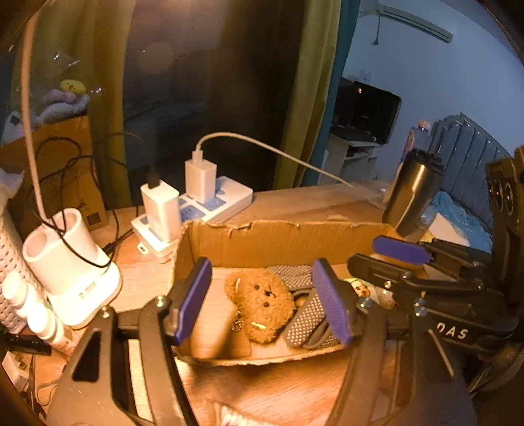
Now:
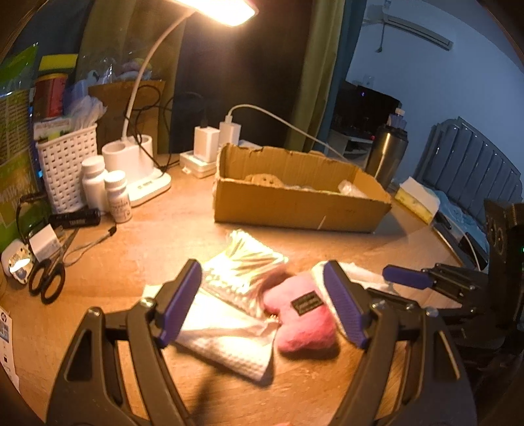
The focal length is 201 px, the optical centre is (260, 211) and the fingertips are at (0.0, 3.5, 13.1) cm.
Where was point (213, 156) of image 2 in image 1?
[175, 232]
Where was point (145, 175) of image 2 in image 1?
[86, 271]
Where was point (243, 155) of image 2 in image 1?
[220, 236]
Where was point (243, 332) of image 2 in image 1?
out of view
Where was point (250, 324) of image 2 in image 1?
out of view
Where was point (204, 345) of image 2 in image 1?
out of view
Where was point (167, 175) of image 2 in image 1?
[115, 268]
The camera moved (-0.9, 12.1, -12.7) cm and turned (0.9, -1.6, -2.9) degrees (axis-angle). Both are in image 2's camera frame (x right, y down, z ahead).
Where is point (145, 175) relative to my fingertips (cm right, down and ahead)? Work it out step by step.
In image 1: (86, 271)
Lens distortion: too large to triangulate
Depth by eye ≈ 29.0 cm
Right of the camera ≈ -19.1 cm
Down from the camera ≈ -6.0 cm
From the fingertips = (right, down, depth) − fingertips = (-19.1, -6.0, 29.0) − (0.0, 3.5, 13.1) = (-19.1, -9.5, 15.9) cm
If I closed now, would that point be between the fingertips? no
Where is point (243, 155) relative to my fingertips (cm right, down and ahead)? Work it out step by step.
In image 1: (220, 236)
Lens distortion: small
Corrected for the turn = (220, 236) rotated by (-0.9, 1.6, 2.9) degrees = (224, 237)
Parallax in y = 237 − 155 = 82 px
Pixels from centre = 237 − 211 = 26 px
Depth = (focal length × move down − pixels from centre × move ahead) ÷ parallax = (201 × 12.1 − 26 × (-12.7)) ÷ 82 = (2432.1 − (-330.2)) ÷ 82 = 2762.3 ÷ 82 = 33.7 cm
Right of the camera ≈ -2.9 cm
Down from the camera ≈ -9.8 cm
From the fingertips = (right, down, depth) − fingertips = (-2.9, -9.8, 33.7) − (0.0, 3.5, 13.1) = (-2.9, -13.3, 20.6) cm
If I closed now, would that point be between the fingertips? no
